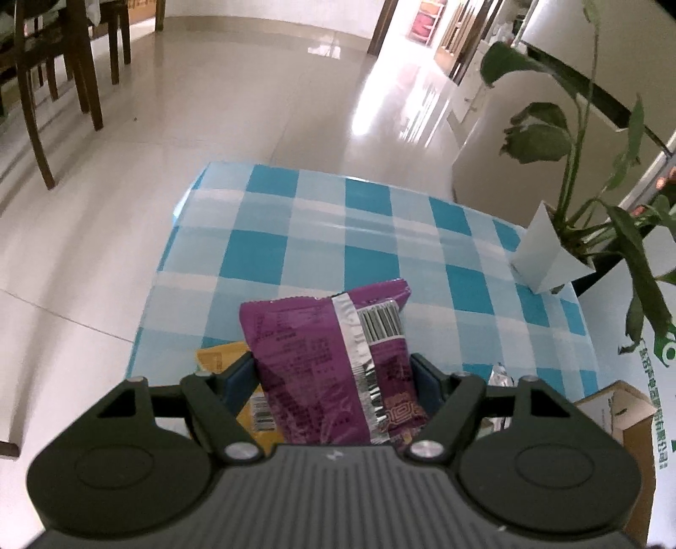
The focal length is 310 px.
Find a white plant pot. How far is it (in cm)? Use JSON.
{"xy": [541, 260], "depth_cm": 32.2}
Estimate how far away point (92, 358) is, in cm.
43.1
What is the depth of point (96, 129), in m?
0.755
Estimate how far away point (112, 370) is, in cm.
43.4
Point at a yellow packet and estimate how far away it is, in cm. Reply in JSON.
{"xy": [254, 416], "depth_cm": 19.3}
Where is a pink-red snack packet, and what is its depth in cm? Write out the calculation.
Pixel: (332, 359)
Edge pixels: (262, 385), (409, 362)
Span in pixels = sqrt((409 - 262)^2 + (385 - 362)^2) = 149 px
Actual span: about 6.6 cm
Depth = focal length * actual span / span in pixels = 310 * 6.6 / 149 = 13.7 cm
